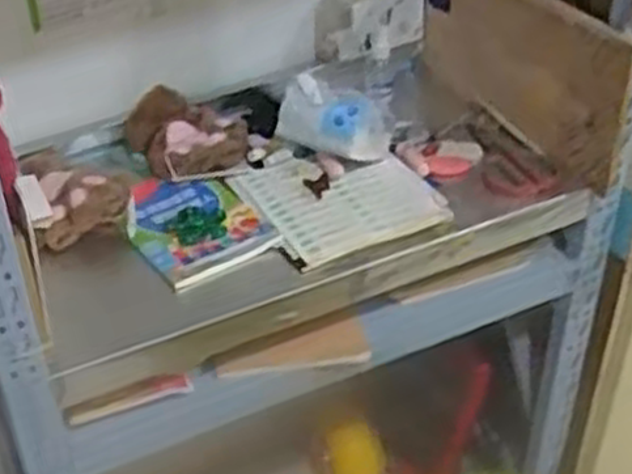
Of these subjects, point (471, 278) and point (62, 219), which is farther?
point (471, 278)

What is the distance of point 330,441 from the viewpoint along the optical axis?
176.0 cm

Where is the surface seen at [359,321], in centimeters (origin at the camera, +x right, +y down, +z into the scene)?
(5.2, 10.8, 123.6)

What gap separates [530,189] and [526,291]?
15.2 centimetres

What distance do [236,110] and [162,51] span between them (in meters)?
0.125

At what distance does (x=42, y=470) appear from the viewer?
1.036 metres

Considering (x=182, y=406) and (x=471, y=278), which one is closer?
(x=182, y=406)

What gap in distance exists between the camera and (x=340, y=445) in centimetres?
175.7

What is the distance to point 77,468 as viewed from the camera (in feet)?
3.467

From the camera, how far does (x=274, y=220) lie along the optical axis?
46.02 inches

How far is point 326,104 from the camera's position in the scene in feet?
4.043

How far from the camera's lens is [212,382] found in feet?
3.764

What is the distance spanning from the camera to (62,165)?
1222 millimetres

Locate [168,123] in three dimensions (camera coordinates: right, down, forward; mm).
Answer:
(-194, -146, 1263)

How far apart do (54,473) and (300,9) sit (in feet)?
2.334

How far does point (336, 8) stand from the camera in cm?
139.0

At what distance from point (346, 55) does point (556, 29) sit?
0.304 m

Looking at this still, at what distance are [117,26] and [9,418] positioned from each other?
0.535 meters

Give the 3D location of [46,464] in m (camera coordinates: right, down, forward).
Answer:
(-0.298, 0.250, 1.034)

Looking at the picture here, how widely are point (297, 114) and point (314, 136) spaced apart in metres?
0.036
